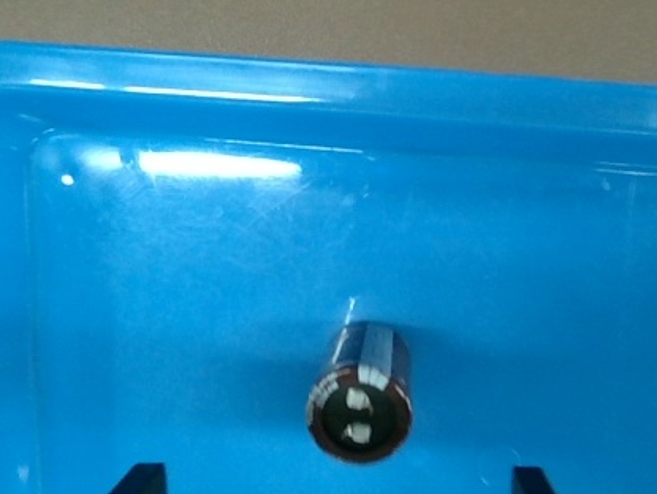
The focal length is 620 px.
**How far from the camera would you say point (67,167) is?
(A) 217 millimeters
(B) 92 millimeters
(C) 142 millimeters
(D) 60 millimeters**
(A)

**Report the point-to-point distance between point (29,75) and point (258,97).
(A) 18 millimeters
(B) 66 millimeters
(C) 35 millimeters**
(B)

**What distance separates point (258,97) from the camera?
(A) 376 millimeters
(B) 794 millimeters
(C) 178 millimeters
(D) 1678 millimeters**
(C)

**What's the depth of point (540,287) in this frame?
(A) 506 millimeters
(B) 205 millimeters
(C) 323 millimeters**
(B)

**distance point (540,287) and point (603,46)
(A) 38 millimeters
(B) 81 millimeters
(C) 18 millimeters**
(B)

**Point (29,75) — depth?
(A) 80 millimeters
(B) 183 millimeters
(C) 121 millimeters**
(B)

